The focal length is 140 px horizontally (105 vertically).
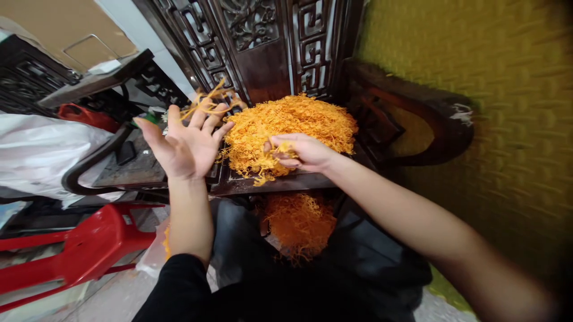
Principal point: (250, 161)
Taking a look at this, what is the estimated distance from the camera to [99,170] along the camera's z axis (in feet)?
1.885

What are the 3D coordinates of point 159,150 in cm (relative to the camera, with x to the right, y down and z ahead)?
(-11.1, -1.7, 17.0)

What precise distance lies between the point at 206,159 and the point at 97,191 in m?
0.767

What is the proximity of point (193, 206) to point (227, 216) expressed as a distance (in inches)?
4.64

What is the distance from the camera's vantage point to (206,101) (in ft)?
0.771

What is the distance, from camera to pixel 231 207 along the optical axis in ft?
1.186

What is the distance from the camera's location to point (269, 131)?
18.65 inches

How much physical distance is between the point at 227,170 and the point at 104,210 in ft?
2.377

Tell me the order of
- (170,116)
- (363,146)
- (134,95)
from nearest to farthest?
(170,116) → (363,146) → (134,95)

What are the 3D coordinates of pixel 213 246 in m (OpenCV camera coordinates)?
(-0.084, 0.255, 0.319)

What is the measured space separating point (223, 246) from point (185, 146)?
0.309m

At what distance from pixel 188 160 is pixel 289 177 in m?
0.403

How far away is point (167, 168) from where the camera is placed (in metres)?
0.190

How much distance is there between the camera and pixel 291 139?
0.243 metres

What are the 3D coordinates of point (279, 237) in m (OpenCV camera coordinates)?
(0.117, 0.410, 0.570)

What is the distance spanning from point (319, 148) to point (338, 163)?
46 mm

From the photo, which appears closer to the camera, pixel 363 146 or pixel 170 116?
pixel 170 116

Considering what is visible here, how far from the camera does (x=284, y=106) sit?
0.490 metres

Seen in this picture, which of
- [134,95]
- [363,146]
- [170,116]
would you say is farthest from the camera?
[134,95]

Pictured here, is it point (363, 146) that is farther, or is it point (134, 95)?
point (134, 95)

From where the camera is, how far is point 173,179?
0.703 feet

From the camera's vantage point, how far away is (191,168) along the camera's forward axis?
214 millimetres

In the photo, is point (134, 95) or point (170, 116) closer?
point (170, 116)
